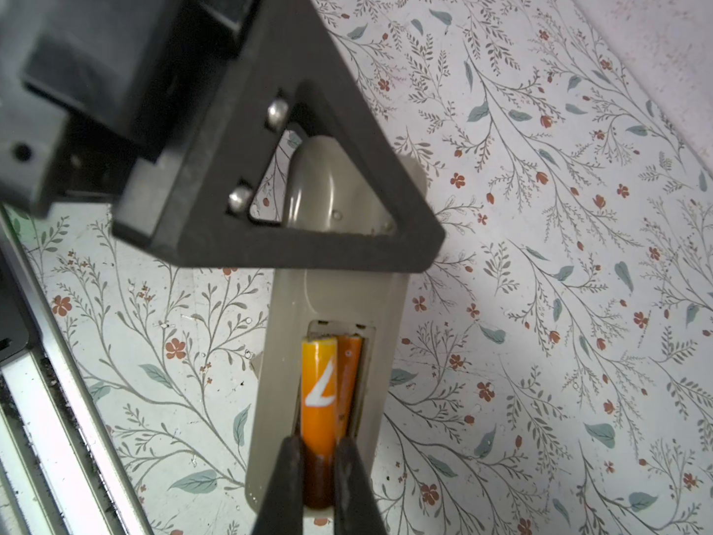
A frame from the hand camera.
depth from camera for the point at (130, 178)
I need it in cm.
6.9 cm
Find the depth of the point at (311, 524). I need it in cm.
24.9 cm
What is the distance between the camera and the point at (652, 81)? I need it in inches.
19.9 in
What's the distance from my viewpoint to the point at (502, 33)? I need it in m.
0.444 m
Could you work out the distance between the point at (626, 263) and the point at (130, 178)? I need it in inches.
18.9 in
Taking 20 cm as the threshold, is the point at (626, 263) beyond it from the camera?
yes
